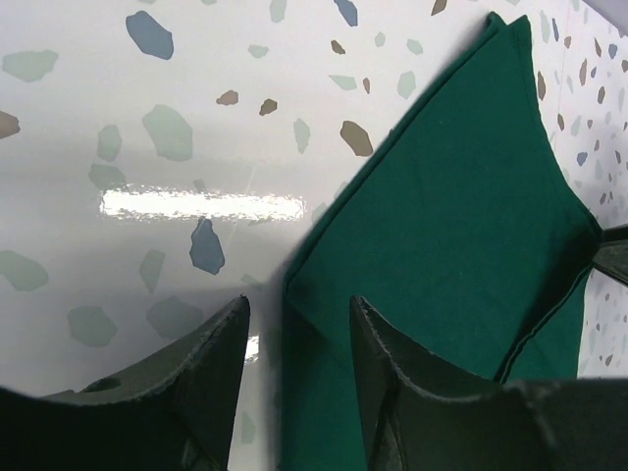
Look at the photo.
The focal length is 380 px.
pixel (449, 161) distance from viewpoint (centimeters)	21.1
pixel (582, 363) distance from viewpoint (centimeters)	35.4
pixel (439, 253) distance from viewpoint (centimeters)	21.4
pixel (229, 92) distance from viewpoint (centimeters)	14.1
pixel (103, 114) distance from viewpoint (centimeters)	11.9
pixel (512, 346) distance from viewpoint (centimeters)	26.6
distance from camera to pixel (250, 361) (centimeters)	15.7
